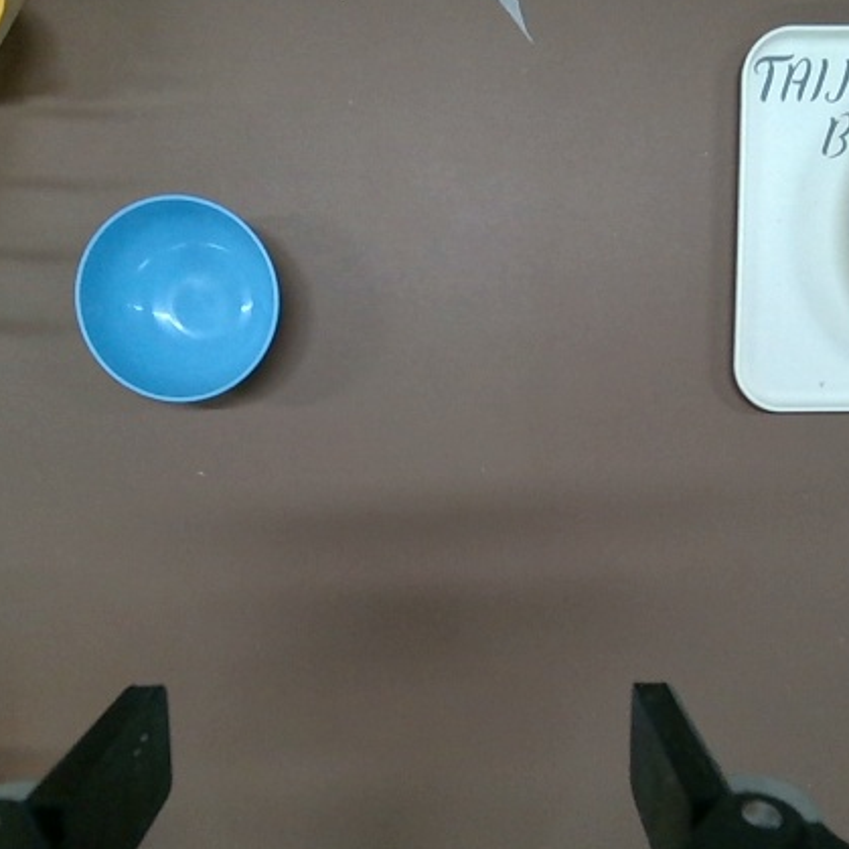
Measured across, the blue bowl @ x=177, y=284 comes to 13 centimeters.
